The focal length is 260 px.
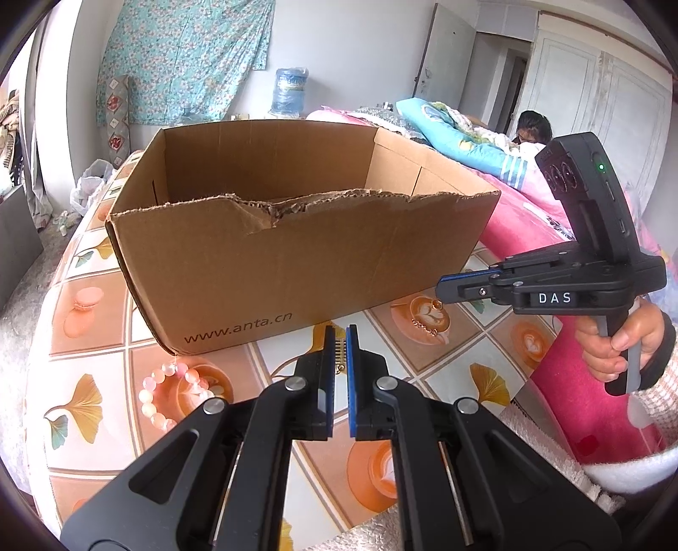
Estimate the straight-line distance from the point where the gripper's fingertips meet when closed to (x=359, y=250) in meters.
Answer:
0.058

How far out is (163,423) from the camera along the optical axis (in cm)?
11.1

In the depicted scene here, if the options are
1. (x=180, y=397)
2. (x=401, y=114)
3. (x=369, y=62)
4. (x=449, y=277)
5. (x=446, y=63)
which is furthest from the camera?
(x=446, y=63)

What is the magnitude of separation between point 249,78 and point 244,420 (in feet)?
7.237

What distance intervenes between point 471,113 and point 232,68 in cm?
285.7

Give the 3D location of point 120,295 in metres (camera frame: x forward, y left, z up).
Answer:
(0.169, 0.197, -0.023)

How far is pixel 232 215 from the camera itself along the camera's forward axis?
10.5 cm

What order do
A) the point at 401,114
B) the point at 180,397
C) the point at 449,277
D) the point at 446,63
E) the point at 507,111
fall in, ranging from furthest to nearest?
the point at 507,111 > the point at 446,63 > the point at 401,114 > the point at 449,277 > the point at 180,397

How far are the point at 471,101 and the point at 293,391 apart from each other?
12.064 feet

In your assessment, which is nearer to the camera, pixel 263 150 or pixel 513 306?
pixel 513 306

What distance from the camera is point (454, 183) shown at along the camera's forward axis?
0.260 meters

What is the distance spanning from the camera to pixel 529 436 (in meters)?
0.166

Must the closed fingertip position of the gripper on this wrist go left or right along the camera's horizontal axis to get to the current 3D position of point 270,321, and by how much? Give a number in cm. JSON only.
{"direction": "left", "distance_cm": 4.8}

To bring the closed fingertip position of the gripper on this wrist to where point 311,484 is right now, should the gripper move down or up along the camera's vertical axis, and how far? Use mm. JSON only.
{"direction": "down", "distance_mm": 85}

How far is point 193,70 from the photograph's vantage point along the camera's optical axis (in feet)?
4.068

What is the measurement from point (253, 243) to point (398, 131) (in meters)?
0.752

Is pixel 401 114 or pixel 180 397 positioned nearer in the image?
pixel 180 397

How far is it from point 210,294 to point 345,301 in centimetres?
10.0

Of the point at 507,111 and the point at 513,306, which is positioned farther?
the point at 507,111

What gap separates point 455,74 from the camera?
2.135 m

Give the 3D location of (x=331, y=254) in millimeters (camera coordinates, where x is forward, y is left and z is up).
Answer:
(152, 6, 9)

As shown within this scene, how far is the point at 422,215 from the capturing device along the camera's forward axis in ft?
0.551

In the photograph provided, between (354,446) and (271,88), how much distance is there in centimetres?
224.1

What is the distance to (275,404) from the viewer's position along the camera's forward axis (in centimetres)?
6.7

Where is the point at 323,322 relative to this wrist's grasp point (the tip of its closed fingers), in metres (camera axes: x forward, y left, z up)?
(0.071, 0.013, -0.007)

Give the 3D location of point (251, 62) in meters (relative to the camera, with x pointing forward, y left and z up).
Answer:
(1.417, 0.680, 1.566)

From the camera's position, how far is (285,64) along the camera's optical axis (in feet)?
5.091
